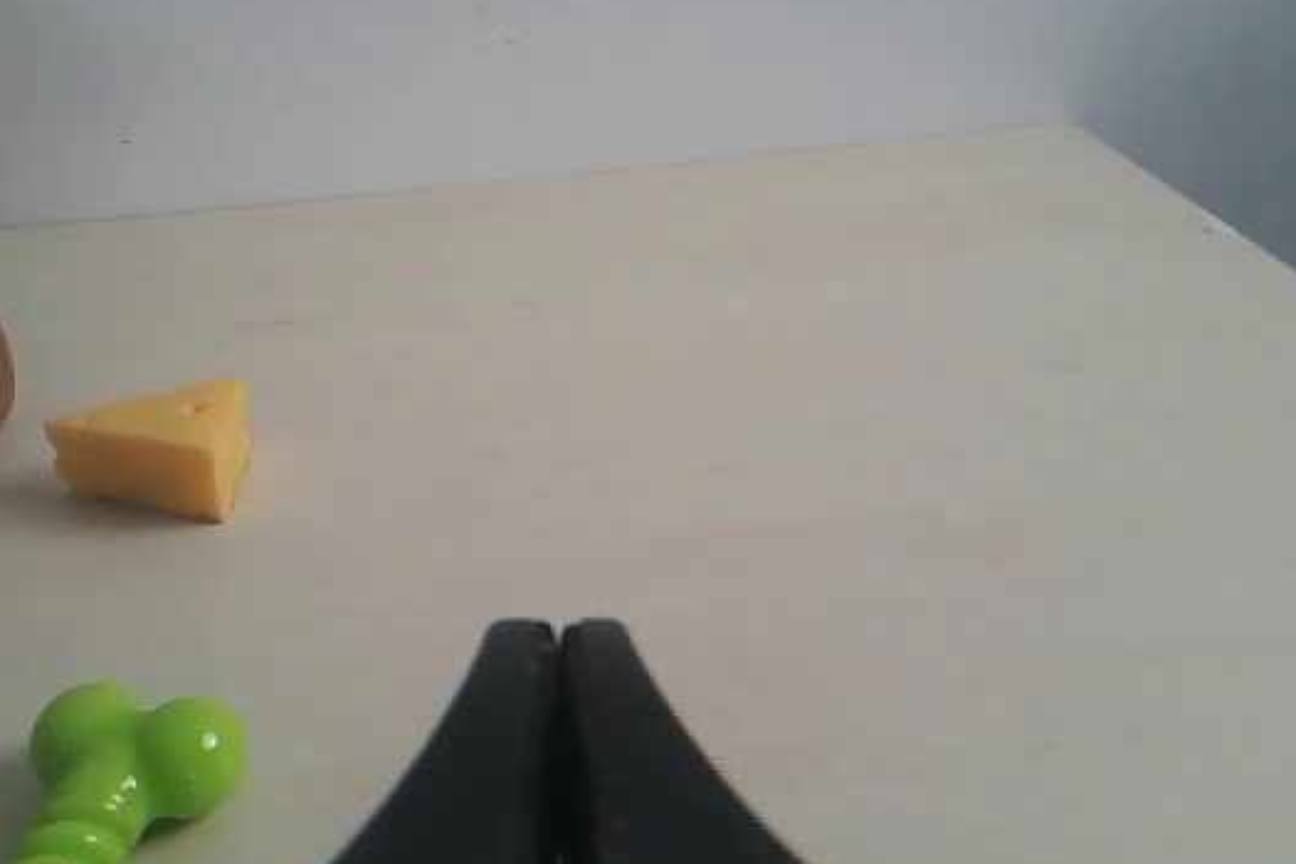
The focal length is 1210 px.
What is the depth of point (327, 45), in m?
0.626
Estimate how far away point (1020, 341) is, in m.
0.513
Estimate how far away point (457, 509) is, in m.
0.433
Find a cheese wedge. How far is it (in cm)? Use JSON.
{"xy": [169, 450], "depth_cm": 42.4}
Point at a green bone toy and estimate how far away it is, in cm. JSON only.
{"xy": [119, 766], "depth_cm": 31.0}
